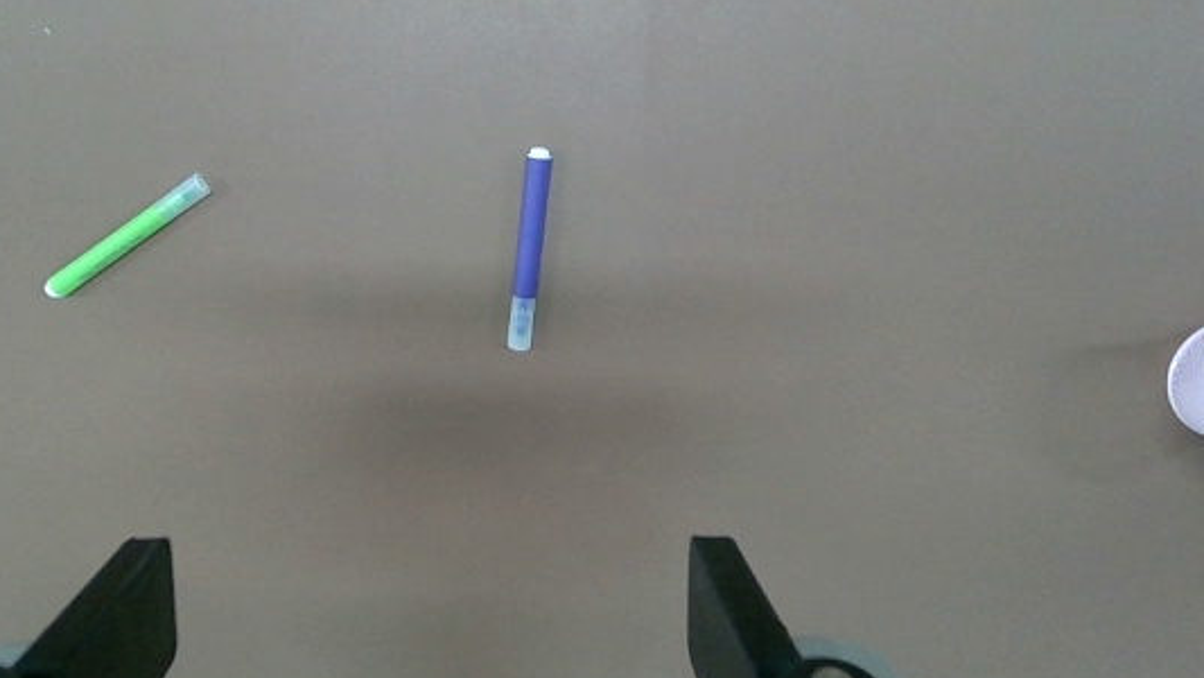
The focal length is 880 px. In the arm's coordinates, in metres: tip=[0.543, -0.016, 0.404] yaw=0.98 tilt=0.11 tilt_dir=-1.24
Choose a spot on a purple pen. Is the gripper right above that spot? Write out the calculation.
Purple pen: at (527, 251)
Where the gripper would land: (513, 213)
Gap right in the image ≈ 0.009 m
Gap up in the image ≈ -0.023 m
Image right, in the arm's axes = (cos(yaw), sin(yaw)) = (cos(0.98), sin(0.98)) = (0.557, 0.830)
Image up, in the arm's axes = (-sin(yaw), cos(yaw)) = (-0.830, 0.557)
Move = gap right × image right + gap up × image up = 0.009 × (0.557, 0.830) + (-0.023) × (-0.830, 0.557) = (0.024, -0.005) m
New position = tip + move = (0.543, -0.016) + (0.024, -0.005) = (0.567, -0.021) m
Length of the move = √(0.024² + (-0.005)²) = 0.025 m
Lined up (within 0.02 m)? 0.025 ≥ 0.02, so no
